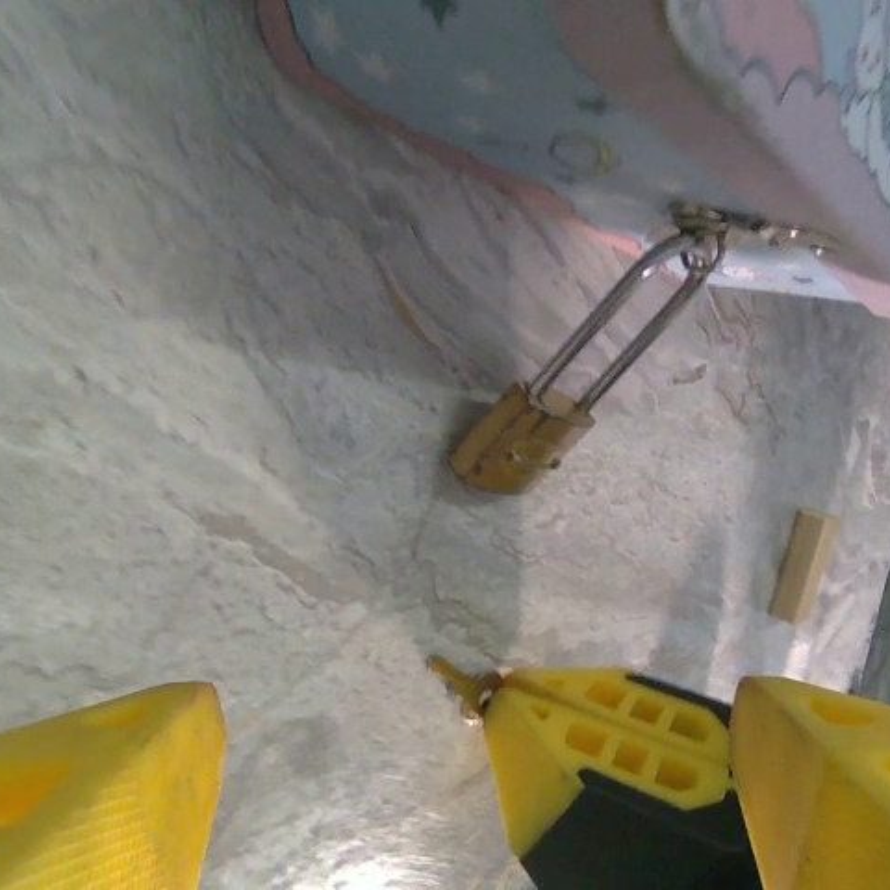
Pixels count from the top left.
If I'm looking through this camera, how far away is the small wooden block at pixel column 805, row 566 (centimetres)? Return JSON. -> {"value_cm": 38.9}
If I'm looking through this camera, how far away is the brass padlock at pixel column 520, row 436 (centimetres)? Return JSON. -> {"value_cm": 16.6}
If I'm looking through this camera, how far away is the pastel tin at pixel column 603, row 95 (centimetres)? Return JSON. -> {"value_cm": 9.8}
